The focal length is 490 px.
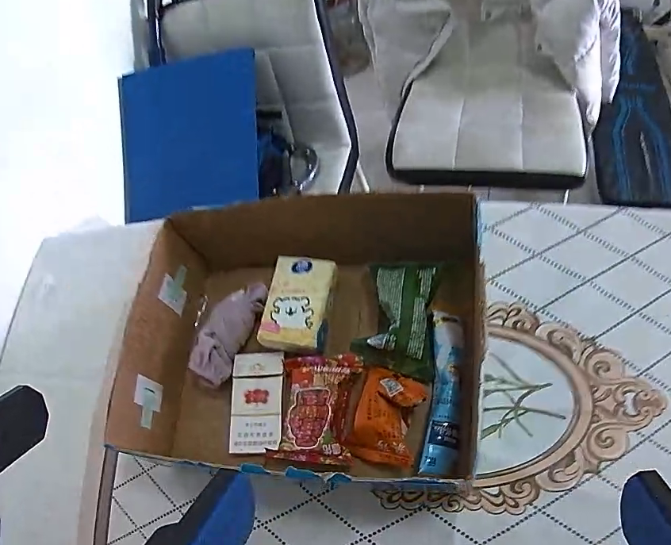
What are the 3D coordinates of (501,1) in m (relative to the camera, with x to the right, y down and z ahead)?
(0.349, -0.651, 0.978)

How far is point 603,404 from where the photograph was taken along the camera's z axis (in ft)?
1.319

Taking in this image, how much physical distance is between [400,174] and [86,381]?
745 millimetres

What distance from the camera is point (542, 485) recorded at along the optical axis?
0.383 m

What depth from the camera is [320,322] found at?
482 millimetres

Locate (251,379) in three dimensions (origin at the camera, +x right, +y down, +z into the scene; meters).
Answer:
(-0.089, 0.108, 0.494)

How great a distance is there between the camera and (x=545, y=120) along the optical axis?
995 mm

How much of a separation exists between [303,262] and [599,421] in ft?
1.105

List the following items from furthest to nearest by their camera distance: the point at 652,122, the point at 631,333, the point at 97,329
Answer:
the point at 652,122, the point at 97,329, the point at 631,333

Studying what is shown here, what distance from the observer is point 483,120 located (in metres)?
1.038

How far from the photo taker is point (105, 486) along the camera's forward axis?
507mm

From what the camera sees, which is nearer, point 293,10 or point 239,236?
point 239,236

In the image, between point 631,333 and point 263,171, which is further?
point 263,171

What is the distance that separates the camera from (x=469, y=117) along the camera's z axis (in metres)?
1.054

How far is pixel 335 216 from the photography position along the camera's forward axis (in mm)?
487

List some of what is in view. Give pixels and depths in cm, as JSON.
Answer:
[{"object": "blue packet", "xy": [446, 392], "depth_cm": 41.7}, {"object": "orange bag", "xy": [384, 416], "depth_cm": 40.0}, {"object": "table", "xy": [638, 420], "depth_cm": 38.3}, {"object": "green bag", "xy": [405, 308], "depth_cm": 44.7}, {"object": "red snack bag", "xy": [314, 412], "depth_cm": 44.7}, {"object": "open cardboard box", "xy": [138, 324], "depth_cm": 47.9}]

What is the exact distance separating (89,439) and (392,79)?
106.5cm

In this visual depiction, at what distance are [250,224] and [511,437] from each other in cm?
34.2
